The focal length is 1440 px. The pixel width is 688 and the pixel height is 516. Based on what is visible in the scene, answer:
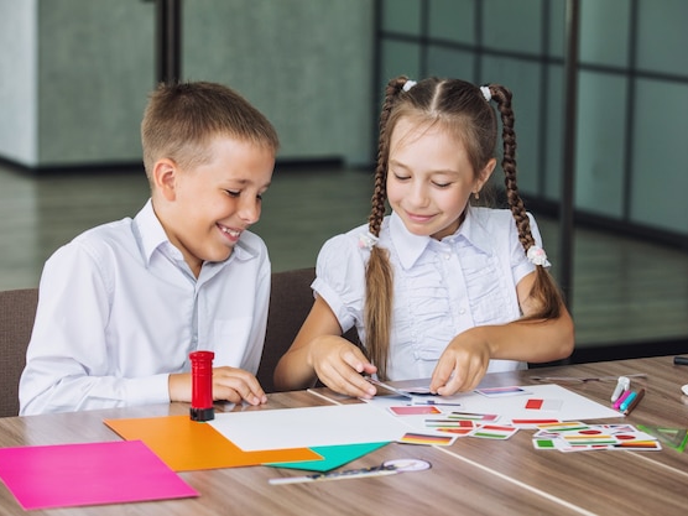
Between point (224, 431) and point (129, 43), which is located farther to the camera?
point (129, 43)

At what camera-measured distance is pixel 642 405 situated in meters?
2.19

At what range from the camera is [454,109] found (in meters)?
2.57

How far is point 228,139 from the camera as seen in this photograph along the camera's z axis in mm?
2388

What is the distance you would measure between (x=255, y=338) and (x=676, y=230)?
330cm

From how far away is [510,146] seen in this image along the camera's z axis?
263 cm

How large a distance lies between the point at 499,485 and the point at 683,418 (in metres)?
0.45

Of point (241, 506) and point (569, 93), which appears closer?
point (241, 506)

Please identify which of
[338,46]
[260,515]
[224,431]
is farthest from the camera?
[338,46]

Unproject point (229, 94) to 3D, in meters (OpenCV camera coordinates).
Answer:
(-0.20, -0.28, 2.47)

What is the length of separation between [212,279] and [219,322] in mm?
77

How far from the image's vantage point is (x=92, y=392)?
2.23m

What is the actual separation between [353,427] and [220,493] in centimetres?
33

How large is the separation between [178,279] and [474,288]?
55 cm

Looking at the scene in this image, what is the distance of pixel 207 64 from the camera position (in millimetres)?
4316

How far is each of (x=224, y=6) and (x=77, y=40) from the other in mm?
476

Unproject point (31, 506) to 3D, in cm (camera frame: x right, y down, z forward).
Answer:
(-36, 29, 168)

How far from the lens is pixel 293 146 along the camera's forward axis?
4.40m

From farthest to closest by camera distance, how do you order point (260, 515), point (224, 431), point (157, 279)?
point (157, 279), point (224, 431), point (260, 515)

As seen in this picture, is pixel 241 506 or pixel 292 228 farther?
pixel 292 228

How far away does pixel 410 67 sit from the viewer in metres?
4.43

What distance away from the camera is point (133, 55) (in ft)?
14.3

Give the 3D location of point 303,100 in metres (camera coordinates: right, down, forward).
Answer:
(-0.12, -0.48, 4.38)
